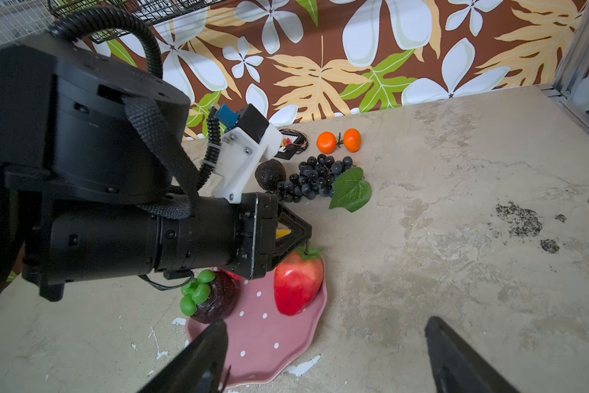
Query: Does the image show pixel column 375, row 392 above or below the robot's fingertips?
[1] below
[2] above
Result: 1
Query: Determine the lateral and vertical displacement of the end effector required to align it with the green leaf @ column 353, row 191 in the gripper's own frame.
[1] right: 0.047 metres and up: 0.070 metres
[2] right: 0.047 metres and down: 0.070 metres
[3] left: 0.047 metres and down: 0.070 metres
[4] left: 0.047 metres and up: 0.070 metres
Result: 2
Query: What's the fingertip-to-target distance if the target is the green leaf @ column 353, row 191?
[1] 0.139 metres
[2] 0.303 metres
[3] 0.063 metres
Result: 2
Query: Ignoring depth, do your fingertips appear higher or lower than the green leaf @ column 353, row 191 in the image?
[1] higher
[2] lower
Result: 2
